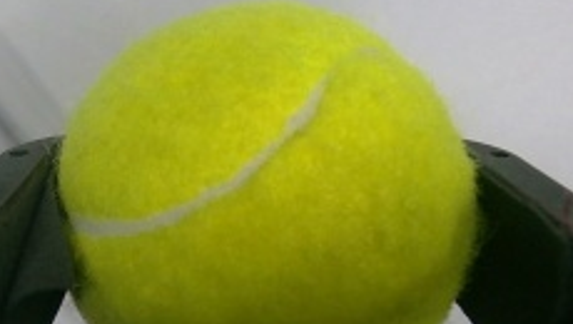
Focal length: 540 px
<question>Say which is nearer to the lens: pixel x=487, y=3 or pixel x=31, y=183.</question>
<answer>Pixel x=31, y=183</answer>
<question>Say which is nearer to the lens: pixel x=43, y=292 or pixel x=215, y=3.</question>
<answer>Pixel x=43, y=292</answer>
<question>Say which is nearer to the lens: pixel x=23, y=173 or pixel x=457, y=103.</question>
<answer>Pixel x=23, y=173</answer>
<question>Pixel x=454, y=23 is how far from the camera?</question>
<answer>22.5 cm</answer>
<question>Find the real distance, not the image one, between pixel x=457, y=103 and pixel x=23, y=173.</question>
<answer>18.3 cm</answer>
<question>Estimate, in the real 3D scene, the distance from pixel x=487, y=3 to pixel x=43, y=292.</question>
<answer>20.5 cm</answer>
